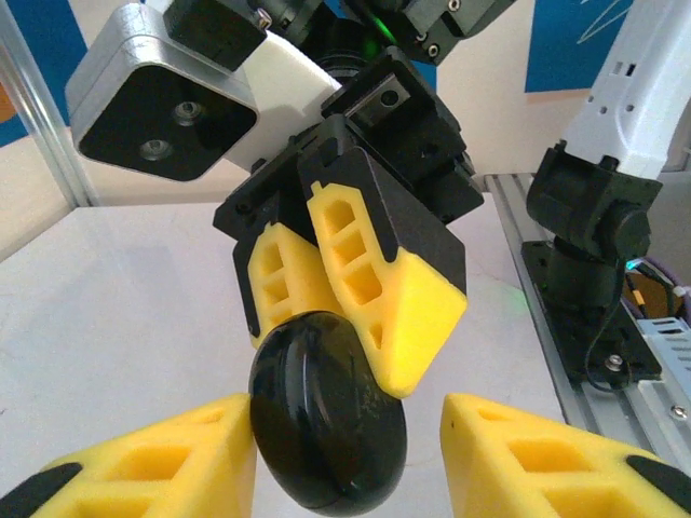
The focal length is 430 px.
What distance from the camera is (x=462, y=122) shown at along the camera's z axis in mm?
637

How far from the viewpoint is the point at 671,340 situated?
36.4cm

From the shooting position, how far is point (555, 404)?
327mm

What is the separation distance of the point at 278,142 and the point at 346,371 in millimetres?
102

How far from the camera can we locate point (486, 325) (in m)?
0.405

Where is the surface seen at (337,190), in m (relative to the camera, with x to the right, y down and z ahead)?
(-0.003, -0.021, 0.130)

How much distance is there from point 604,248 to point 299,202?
0.910 ft

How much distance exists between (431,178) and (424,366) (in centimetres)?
7.5

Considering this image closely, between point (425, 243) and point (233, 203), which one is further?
point (233, 203)

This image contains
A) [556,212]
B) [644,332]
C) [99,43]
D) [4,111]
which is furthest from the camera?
[4,111]

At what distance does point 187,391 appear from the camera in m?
0.376

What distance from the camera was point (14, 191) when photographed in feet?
2.184

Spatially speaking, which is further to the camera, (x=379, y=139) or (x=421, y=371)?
(x=379, y=139)

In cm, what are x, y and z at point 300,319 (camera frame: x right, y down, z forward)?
(-1.1, 1.5, 10.6)

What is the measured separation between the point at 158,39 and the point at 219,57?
0.017 m

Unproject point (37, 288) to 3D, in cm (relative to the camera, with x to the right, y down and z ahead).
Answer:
(-39.8, 3.9, 54.1)

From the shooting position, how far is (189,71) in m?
0.111

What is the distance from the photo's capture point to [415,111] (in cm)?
15.0

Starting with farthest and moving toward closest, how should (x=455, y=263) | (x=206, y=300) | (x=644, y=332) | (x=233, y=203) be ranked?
(x=206, y=300), (x=644, y=332), (x=233, y=203), (x=455, y=263)

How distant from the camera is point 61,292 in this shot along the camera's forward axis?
52.6 centimetres

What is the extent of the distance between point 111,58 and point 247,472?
10.7 centimetres

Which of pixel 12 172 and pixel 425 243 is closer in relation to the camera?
pixel 425 243
